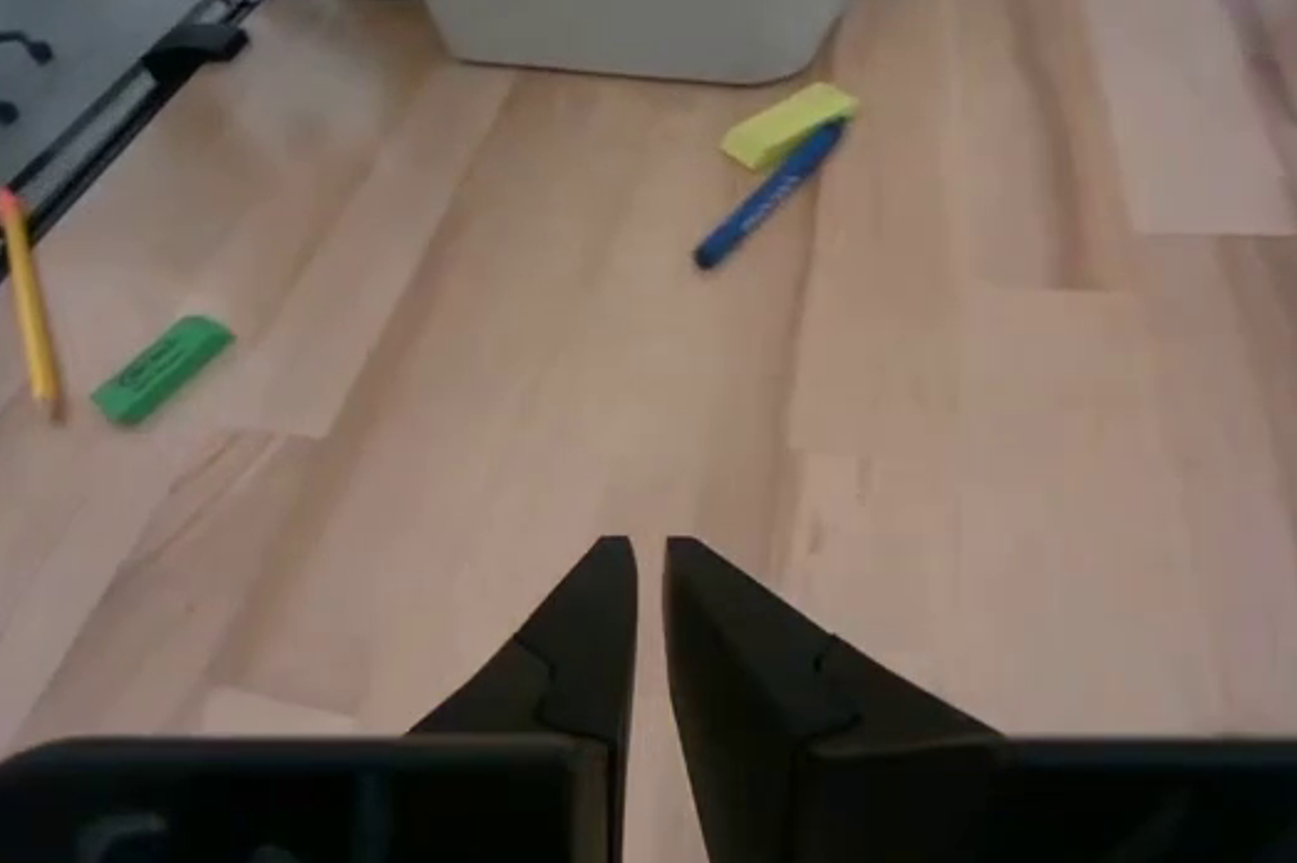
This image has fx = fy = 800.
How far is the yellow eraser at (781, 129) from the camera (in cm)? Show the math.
Real span: about 5.0 cm
Opposite edges: (733, 157), (844, 93)
Apparent span = sqrt((844 - 733)^2 + (157 - 93)^2) = 128 px
Distance from the camera = focal length * real span / apparent span = 800 * 5.0 / 128 = 31.2 cm
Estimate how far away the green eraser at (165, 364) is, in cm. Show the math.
Real span: about 4.9 cm
Opposite edges: (105, 416), (217, 322)
Apparent span = sqrt((217 - 105)^2 + (416 - 322)^2) = 146 px
Distance from the camera = focal length * real span / apparent span = 800 * 4.9 / 146 = 26.8 cm
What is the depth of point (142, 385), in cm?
27.6
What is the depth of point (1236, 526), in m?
0.182
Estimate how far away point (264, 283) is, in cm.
30.8
